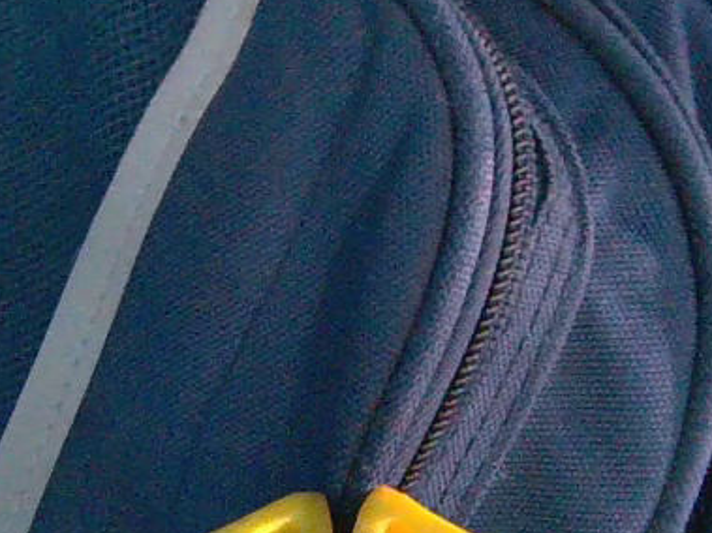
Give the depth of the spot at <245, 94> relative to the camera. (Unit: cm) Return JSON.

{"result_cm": 11.4}

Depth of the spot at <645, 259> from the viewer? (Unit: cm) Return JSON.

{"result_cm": 13.3}

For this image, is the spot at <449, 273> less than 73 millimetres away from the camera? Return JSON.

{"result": false}

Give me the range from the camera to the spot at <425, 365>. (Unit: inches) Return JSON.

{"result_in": 3.9}

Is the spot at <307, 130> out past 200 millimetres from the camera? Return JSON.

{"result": false}

